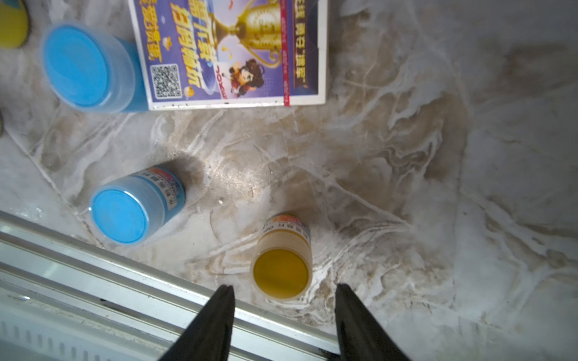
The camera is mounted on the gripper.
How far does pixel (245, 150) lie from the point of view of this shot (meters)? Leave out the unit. 0.123
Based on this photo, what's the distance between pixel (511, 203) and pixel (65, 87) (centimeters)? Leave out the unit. 23.7
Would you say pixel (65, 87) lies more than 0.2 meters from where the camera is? no
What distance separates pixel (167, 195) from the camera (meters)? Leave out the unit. 0.117
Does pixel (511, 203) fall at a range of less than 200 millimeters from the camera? yes
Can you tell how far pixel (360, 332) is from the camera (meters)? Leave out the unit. 0.066
